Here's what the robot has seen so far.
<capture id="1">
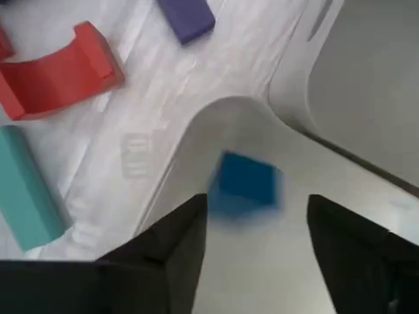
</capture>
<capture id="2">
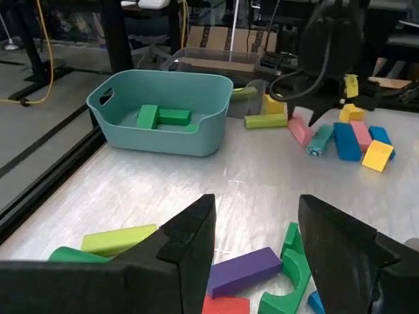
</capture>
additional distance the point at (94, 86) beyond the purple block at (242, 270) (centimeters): 242.4
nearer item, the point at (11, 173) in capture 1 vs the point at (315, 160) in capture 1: point at (11, 173) in capture 1
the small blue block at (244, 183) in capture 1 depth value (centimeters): 16.8
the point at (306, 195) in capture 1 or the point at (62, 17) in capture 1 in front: point at (62, 17) in capture 1
